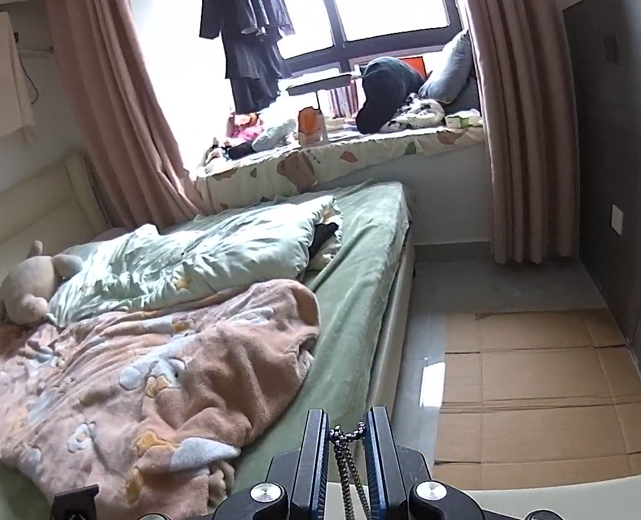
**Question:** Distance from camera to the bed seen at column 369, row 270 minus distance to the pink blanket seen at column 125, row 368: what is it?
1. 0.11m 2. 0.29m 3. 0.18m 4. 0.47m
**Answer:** 2

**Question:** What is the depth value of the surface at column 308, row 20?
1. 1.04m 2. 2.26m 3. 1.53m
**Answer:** 2

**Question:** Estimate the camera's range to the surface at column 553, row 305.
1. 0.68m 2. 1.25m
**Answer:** 2

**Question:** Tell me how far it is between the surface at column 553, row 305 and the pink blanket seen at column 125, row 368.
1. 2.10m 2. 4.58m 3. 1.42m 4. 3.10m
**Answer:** 3

